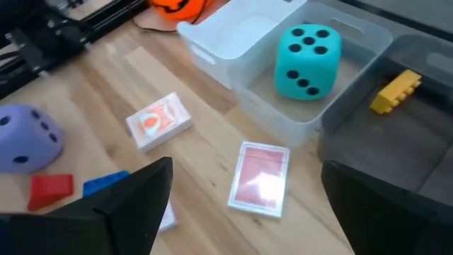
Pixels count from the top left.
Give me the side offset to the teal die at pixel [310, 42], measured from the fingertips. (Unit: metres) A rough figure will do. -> 0.10 metres right.
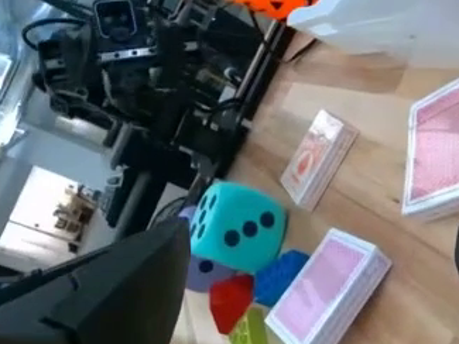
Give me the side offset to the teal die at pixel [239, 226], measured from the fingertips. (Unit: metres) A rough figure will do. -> 0.05 metres left.
